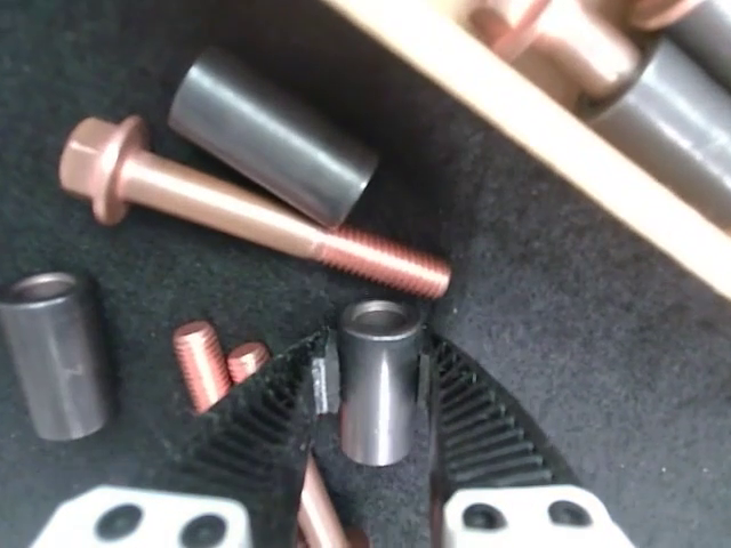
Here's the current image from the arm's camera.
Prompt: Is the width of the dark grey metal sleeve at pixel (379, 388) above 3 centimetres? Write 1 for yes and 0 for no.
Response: 0

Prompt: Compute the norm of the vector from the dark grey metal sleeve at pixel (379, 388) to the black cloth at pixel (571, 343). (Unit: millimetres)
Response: 51 millimetres or so.

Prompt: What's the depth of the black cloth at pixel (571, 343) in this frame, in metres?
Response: The black cloth at pixel (571, 343) sits about 0.128 metres away.

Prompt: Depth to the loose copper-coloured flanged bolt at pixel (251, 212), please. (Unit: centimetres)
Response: Roughly 11.0 centimetres.

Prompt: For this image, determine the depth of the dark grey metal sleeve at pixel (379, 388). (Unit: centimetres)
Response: Maybe 11.2 centimetres.

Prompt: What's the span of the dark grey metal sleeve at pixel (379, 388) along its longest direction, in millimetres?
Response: I make the dark grey metal sleeve at pixel (379, 388) about 38 millimetres.

